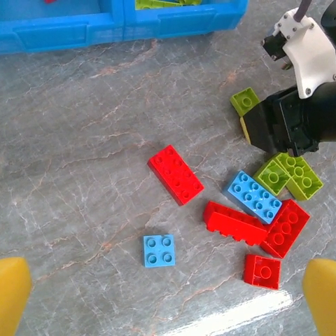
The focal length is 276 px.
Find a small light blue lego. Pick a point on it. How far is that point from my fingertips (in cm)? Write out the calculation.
Where the fingertips would meet: at (166, 270), depth ~ 9.4 cm
Small light blue lego: at (159, 249), depth ~ 28.7 cm
Ahead = object depth - fingertip depth = 28.7 - 9.4 = 19.3 cm
Right of the fingertips ~ -0.4 cm
Down from the fingertips ~ 5.0 cm
Total distance = sqrt(ahead**2 + right**2 + down**2) = sqrt(19.3**2 + (-0.4)**2 + 5.0**2) = 19.9 cm
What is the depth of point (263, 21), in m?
0.41
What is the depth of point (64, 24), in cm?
28.5
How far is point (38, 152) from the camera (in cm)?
30.4
